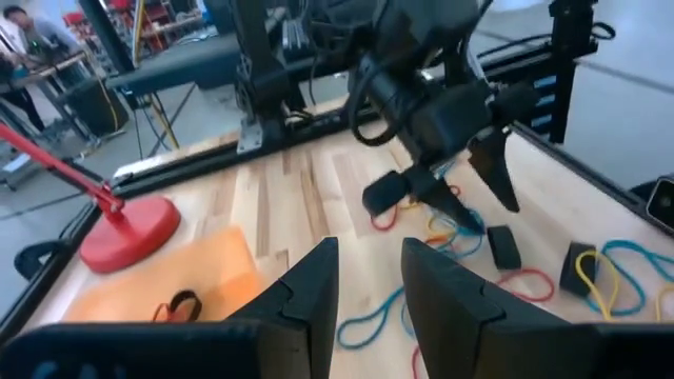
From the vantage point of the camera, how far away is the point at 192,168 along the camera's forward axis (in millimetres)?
658

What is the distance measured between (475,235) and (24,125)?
15.314 feet

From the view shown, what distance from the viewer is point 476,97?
0.263 meters

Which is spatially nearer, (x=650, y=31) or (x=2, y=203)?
(x=650, y=31)

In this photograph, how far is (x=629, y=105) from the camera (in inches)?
73.21

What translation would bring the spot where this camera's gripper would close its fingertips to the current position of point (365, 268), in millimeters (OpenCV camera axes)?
(18, 64, 263)

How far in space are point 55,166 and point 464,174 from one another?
58.4 centimetres

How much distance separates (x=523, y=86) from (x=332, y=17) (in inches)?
7.47

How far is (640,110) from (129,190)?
2.365m

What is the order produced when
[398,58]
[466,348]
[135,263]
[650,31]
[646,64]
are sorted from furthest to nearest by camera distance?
[650,31]
[646,64]
[135,263]
[398,58]
[466,348]

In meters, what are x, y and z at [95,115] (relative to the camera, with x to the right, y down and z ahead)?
(-2.535, -0.803, 3.497)

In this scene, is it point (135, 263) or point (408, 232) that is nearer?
point (408, 232)

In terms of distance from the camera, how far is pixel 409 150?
0.321 m

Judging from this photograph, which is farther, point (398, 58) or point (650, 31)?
point (650, 31)

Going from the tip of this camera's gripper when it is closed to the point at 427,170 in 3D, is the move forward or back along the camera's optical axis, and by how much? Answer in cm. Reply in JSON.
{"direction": "forward", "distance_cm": 20.2}

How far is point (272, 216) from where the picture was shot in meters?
0.495

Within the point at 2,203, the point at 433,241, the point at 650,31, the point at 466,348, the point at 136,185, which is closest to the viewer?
the point at 466,348

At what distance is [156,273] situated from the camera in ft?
1.436

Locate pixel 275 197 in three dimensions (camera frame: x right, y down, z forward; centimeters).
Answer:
(-10.1, 0.7, 53.4)

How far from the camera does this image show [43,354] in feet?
0.115

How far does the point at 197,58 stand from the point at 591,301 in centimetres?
98.6

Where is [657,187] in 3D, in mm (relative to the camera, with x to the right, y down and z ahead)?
(287, -4, 305)

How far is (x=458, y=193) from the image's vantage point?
432 millimetres

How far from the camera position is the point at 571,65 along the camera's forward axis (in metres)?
0.653

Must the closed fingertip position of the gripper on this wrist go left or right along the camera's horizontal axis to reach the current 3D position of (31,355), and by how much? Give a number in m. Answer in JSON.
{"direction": "left", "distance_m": 0.042}

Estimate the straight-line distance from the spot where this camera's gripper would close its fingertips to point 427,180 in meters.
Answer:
0.213

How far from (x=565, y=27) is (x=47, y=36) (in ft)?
14.740
